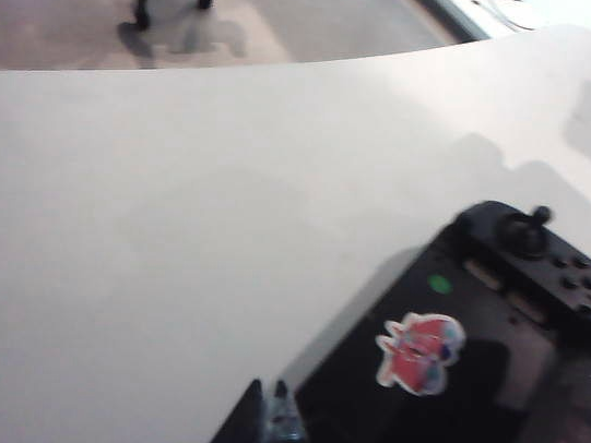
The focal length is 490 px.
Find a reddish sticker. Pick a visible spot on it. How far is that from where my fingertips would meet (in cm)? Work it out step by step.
Where the fingertips would meet: pixel (265, 399), depth ≈ 9.5 cm
Reddish sticker: pixel (425, 344), depth ≈ 23.2 cm
Ahead = object depth − fingertip depth = 23.2 − 9.5 = 13.7 cm
Right of the fingertips ≈ 6.1 cm
Down from the fingertips ≈ 2.9 cm
Straight-line distance = √(ahead² + right² + down²) = √(13.7² + 6.1² + 2.9²) = 15.3 cm
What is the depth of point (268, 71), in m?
0.372
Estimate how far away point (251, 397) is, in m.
0.088
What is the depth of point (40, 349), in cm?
21.1
